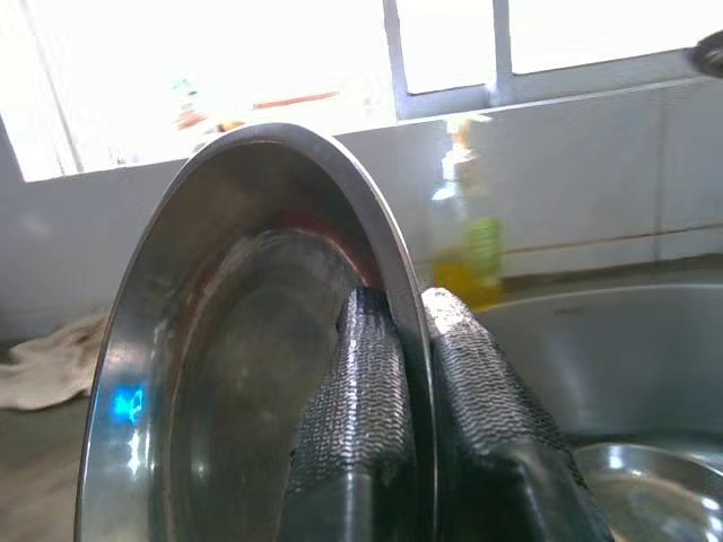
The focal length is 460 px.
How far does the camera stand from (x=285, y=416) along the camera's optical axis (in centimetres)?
15.8

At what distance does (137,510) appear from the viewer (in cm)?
18.8

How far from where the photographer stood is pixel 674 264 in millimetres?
508

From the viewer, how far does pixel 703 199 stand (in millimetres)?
499

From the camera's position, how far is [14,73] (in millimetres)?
542

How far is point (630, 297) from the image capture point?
18.55 inches

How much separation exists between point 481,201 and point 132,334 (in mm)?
342

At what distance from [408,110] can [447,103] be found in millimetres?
49

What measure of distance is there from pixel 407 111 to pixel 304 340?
47.4 cm

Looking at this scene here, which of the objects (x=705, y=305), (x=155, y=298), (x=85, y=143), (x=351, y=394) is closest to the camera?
(x=351, y=394)

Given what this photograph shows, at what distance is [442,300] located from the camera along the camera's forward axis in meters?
0.087

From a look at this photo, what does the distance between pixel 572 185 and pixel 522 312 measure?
152mm

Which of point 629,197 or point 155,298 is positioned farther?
point 629,197

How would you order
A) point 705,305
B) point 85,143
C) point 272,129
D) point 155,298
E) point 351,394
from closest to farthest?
point 351,394, point 272,129, point 155,298, point 705,305, point 85,143

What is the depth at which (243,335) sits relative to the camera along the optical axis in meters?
0.186

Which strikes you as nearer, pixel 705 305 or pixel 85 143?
pixel 705 305

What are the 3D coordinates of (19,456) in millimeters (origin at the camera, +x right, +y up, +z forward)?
(-256, -143, 339)

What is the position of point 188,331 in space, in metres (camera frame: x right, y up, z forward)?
(-0.080, -0.030, 0.210)

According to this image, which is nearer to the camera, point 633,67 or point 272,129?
point 272,129

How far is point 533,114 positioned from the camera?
482 millimetres

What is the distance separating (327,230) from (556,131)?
1.384 ft

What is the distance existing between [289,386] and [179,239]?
0.281 ft

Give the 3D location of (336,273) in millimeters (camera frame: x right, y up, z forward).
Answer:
(-8, -3, 145)
